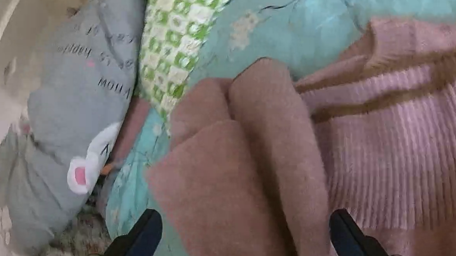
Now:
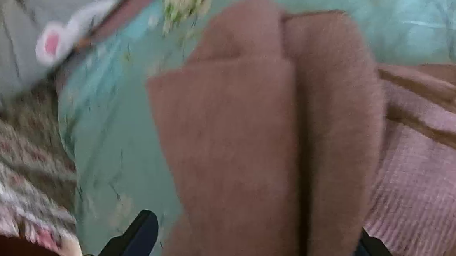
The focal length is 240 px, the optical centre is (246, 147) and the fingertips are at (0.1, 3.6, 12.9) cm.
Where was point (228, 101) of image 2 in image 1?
[196, 168]
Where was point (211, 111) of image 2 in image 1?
[186, 181]
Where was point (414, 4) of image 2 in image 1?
[317, 7]
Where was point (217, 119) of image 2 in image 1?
[191, 185]
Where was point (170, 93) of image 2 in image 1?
[160, 179]
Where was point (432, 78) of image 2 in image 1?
[344, 62]
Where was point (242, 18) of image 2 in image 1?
[193, 102]
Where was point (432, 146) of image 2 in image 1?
[366, 119]
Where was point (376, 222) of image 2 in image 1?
[347, 210]
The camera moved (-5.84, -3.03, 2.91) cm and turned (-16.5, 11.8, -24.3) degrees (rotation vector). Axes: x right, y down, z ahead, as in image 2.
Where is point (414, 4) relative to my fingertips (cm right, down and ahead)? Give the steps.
Same point in image 1: (317, 7)
Lens distortion: too large to triangulate
Depth by eye ≈ 15.3 cm
Right of the camera ≈ 15.9 cm
Down from the camera ≈ -13.5 cm
From the fingertips = (right, down, depth) - fingertips = (15.9, -13.5, 15.3) - (0.1, 3.6, 12.9) = (15.8, -17.1, 2.4) cm
Between the fingers? no
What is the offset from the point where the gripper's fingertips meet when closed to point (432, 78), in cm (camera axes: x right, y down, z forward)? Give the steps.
Same point in image 1: (344, 62)
Lens distortion: too large to triangulate
Depth by eye ≈ 11.5 cm
Right of the camera ≈ 12.0 cm
Down from the camera ≈ -4.4 cm
From the fingertips = (right, down, depth) - fingertips = (12.0, -4.4, 11.5) - (0.1, 3.6, 12.9) = (11.9, -8.0, -1.4) cm
Between the fingers? no
